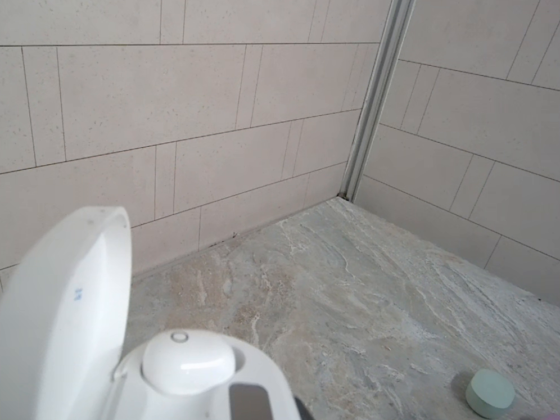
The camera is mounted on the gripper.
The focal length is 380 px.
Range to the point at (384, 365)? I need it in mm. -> Approx. 546 mm
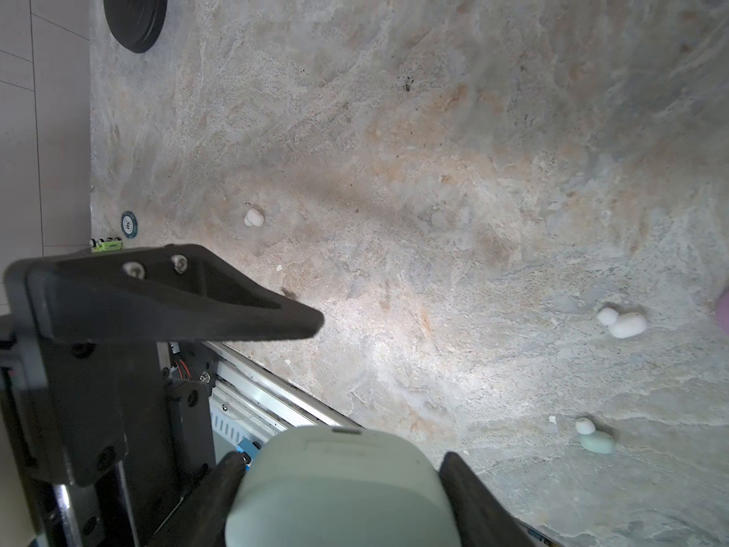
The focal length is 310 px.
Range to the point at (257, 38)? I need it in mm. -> Approx. 340 mm
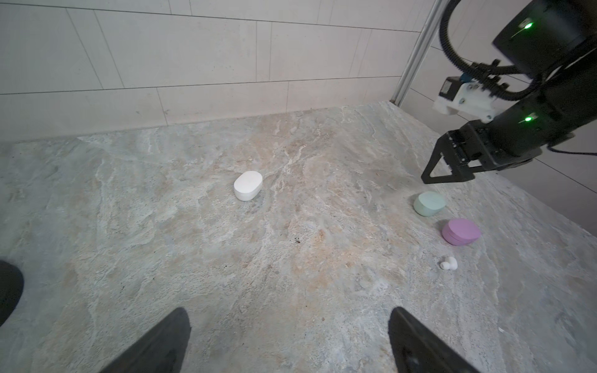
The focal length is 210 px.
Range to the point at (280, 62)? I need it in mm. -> Approx. 553 mm
